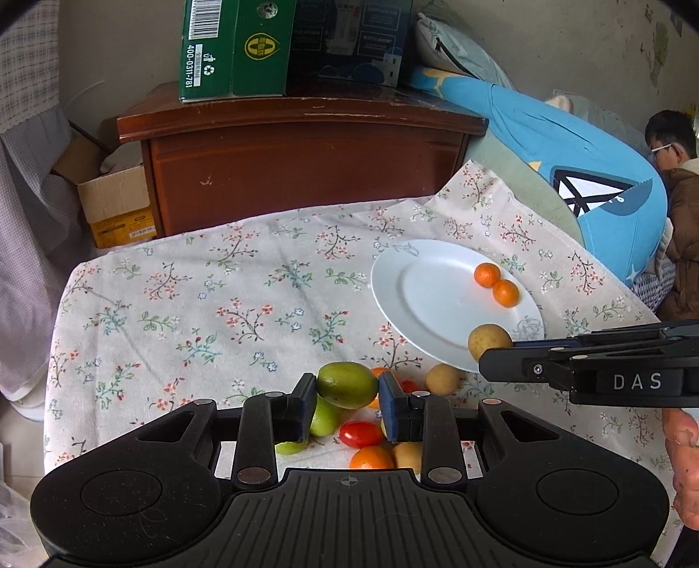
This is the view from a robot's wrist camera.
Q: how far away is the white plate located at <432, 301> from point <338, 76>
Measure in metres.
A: 0.464 m
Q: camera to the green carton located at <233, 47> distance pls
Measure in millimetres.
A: 237 mm
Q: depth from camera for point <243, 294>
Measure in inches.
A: 12.5 in
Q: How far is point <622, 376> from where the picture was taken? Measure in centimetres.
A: 8.7 cm
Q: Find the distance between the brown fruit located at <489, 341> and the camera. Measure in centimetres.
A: 17.8 cm
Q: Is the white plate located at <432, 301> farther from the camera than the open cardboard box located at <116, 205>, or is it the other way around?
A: the open cardboard box
